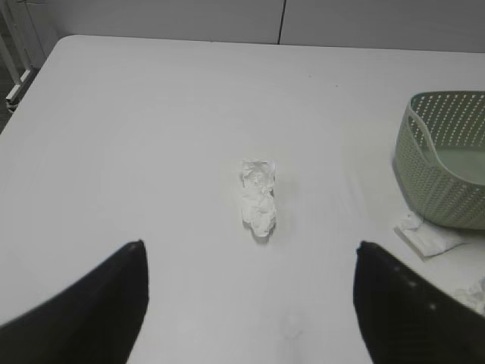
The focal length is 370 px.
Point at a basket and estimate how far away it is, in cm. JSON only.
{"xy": [438, 187], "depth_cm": 39.1}
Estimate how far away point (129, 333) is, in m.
0.105
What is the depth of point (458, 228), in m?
0.437
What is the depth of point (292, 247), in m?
0.409
